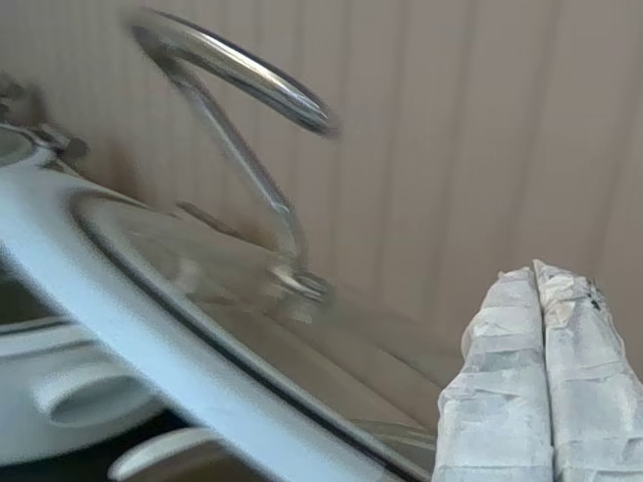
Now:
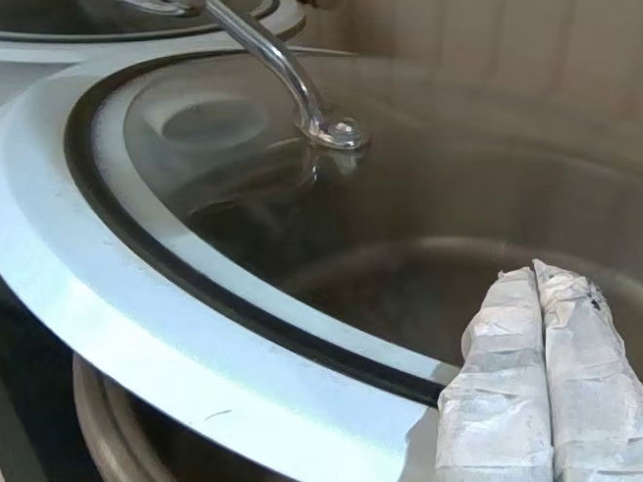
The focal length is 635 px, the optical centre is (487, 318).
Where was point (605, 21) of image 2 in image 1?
[462, 306]
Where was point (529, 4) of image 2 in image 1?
[403, 280]
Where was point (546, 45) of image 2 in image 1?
[417, 315]
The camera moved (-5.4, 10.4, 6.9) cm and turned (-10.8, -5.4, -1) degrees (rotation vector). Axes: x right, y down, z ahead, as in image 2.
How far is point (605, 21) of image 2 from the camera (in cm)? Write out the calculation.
Same point in image 1: (462, 306)
Lens distortion: small
With the camera's turn undone = (462, 306) rotated by (10.8, 5.4, 1) degrees = (523, 184)
Shift in y = 184 − 21 = 163 px
Pixels from centre = 184 − 318 = -134 px
Depth = (focal length × move down − pixels from centre × move ahead) ÷ shift = (635 × 10.4 − (-134) × 6.9) ÷ 163 = (6604 − (-924.6)) ÷ 163 = 7528.6 ÷ 163 = 46.2 cm
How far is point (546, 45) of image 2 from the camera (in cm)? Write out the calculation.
Same point in image 1: (417, 315)
Lens distortion: small
With the camera's turn undone = (417, 315) rotated by (10.8, 5.4, 1) degrees = (478, 193)
Shift in y = 193 − 45 = 148 px
Pixels from centre = 193 − 318 = -125 px
Depth = (focal length × move down − pixels from centre × move ahead) ÷ shift = (635 × 10.4 − (-125) × 6.9) ÷ 148 = (6604 − (-862.5)) ÷ 148 = 7466.5 ÷ 148 = 50.4 cm
